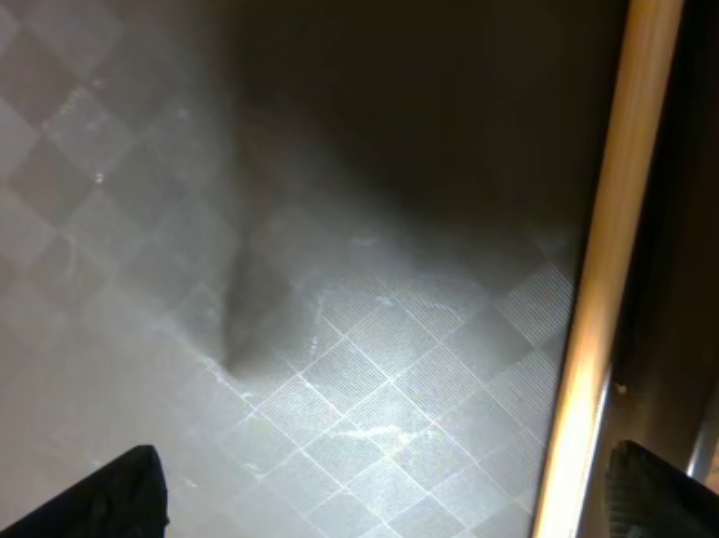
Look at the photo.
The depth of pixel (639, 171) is 9.6 centimeters.
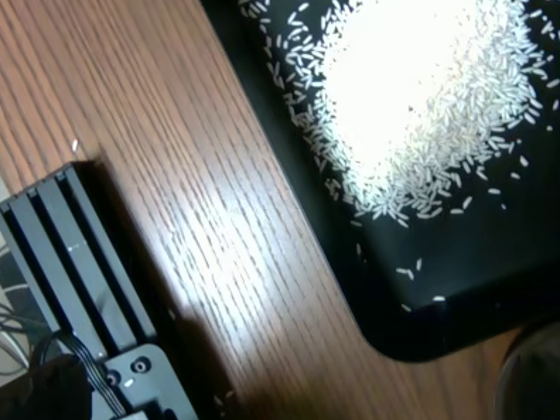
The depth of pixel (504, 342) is 23.2 centimeters.
